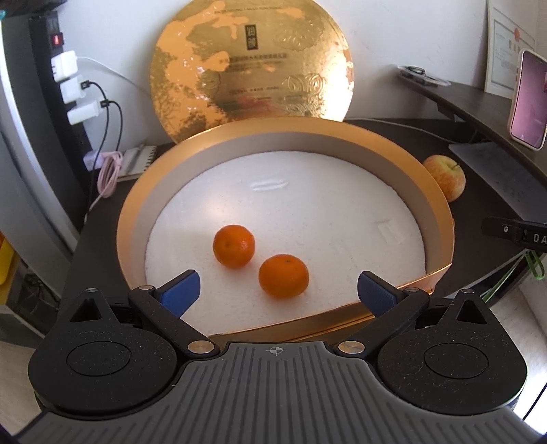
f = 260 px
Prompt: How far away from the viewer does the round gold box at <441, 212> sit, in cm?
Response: 23.7 cm.

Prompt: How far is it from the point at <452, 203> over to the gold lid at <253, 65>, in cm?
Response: 39.8 cm.

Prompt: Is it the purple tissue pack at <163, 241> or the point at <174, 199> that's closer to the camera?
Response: Purple tissue pack not found.

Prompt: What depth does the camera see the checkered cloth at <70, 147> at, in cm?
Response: No checkered cloth in this image.

